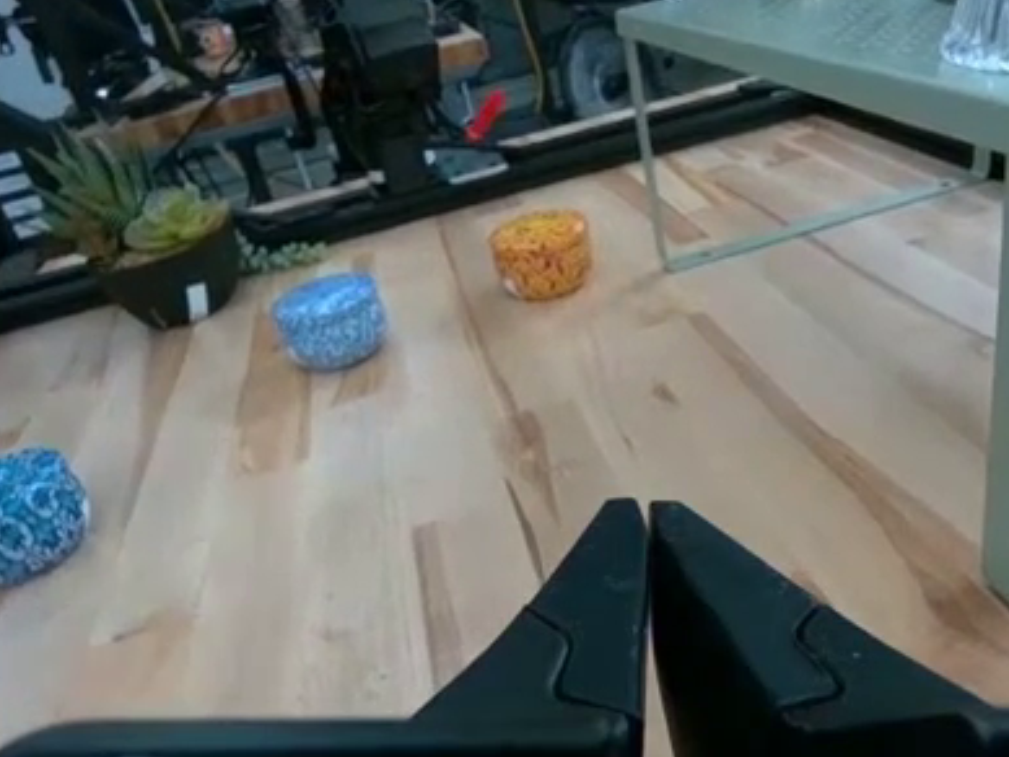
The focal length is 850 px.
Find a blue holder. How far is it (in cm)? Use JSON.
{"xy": [328, 314], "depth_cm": 47.0}
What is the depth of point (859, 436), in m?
0.345
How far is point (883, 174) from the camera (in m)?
0.593
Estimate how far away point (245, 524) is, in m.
0.374
